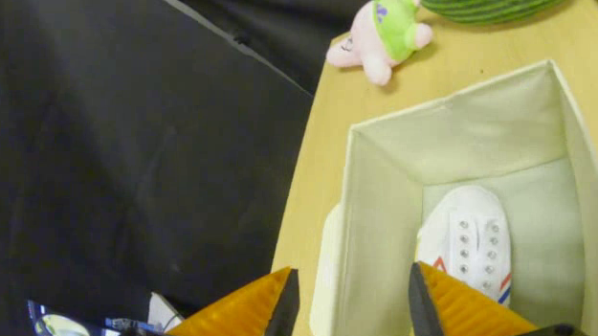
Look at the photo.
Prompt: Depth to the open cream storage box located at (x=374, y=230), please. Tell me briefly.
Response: Its depth is about 29.8 cm.

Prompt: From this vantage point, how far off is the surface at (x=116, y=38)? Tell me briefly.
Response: It's about 71.8 cm away.

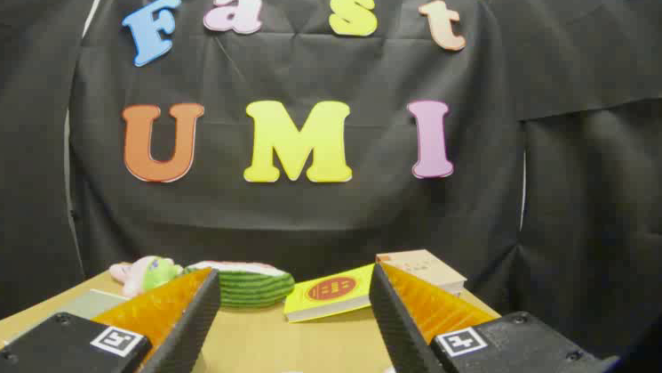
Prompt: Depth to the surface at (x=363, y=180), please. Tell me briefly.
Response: Its depth is about 92.3 cm.

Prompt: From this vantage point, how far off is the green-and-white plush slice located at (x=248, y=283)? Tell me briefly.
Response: It's about 64.9 cm away.

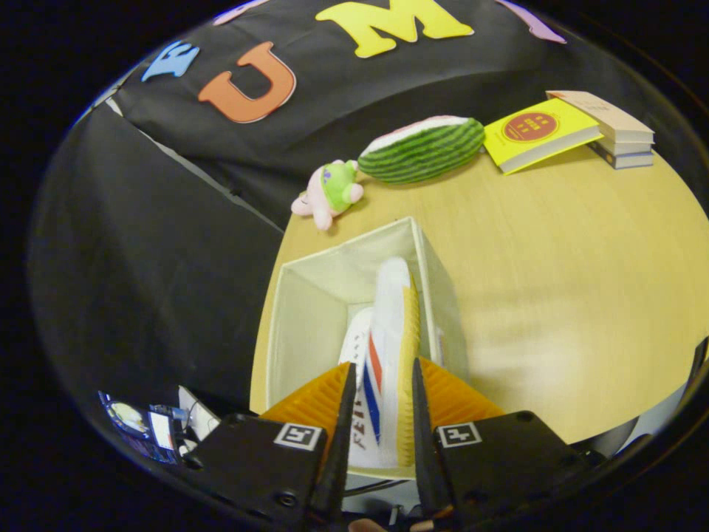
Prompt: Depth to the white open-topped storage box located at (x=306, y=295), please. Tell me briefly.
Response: Its depth is about 35.9 cm.

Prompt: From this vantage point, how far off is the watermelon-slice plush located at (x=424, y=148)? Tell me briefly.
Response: It's about 40.4 cm away.

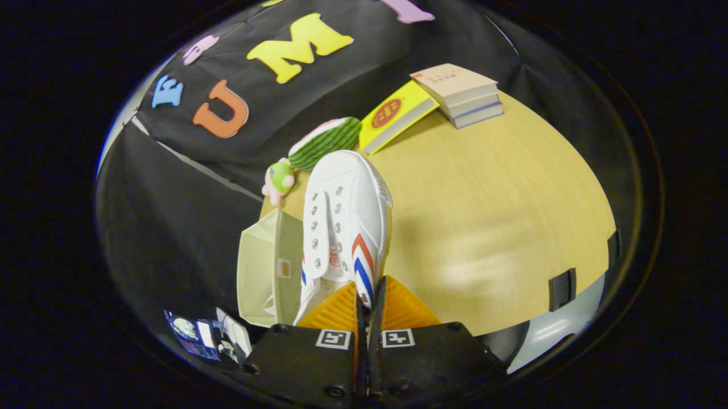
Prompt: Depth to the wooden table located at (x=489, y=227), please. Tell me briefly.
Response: Its depth is about 28.2 cm.

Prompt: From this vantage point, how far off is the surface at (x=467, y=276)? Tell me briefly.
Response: It's about 25.8 cm away.

